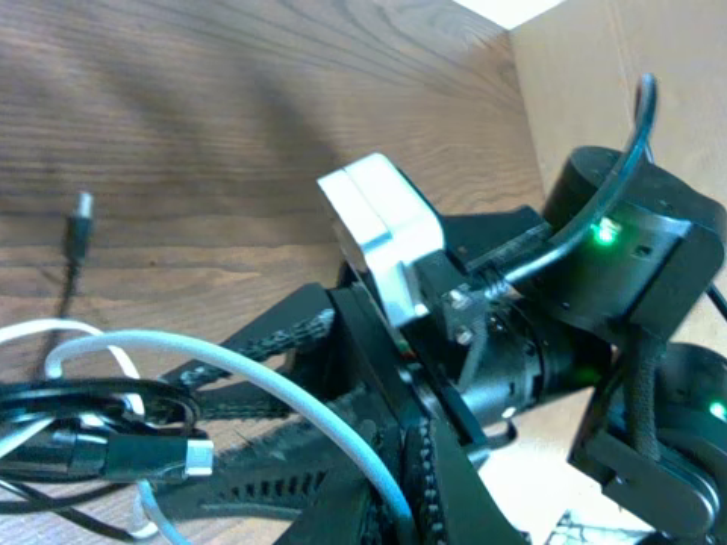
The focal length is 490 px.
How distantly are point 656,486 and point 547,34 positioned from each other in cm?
84.1

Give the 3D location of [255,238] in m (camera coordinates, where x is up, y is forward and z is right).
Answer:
(0.027, 0.405, -0.086)

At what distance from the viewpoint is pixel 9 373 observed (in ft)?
0.909

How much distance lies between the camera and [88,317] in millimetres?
308

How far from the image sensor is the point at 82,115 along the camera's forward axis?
1.066 feet

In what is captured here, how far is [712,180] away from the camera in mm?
701

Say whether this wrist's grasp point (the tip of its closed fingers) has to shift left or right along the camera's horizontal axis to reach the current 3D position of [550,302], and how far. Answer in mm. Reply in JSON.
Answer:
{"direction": "right", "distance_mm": 69}

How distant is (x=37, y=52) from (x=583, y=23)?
789 millimetres

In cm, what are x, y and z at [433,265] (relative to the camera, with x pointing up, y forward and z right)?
(0.2, 13.7, 2.0)

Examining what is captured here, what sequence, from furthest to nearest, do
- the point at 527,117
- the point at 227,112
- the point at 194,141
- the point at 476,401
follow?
the point at 527,117
the point at 227,112
the point at 194,141
the point at 476,401

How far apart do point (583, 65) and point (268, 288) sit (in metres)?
0.696

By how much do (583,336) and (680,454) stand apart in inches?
2.31

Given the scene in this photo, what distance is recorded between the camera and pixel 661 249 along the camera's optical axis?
16.5cm

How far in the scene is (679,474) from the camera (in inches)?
7.17

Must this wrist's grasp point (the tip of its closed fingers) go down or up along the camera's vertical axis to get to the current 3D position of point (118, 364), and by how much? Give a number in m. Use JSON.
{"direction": "down", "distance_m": 0.023}

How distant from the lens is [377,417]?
0.539 feet

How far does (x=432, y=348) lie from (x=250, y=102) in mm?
327

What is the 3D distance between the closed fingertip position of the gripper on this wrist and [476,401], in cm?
10.0

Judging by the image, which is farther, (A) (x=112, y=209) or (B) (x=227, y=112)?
(B) (x=227, y=112)

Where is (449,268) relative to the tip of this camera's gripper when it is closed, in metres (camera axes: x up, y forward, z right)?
(0.035, 0.043, 0.017)

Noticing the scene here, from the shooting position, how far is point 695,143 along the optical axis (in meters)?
0.707

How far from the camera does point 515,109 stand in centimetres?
84.7

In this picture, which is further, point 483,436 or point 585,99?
point 585,99

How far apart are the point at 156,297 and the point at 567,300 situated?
10.43 inches

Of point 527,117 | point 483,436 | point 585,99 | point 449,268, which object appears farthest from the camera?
point 527,117

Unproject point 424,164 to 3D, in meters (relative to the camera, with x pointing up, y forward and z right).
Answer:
(0.134, 0.605, 0.077)

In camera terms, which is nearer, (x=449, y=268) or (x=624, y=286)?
(x=449, y=268)
